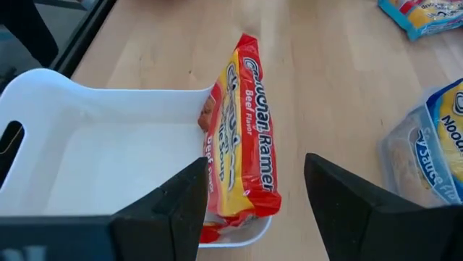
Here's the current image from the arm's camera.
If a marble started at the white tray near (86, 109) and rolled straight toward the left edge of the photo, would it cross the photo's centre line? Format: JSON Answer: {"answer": "no"}
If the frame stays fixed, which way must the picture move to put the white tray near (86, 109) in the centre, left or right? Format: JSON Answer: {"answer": "right"}
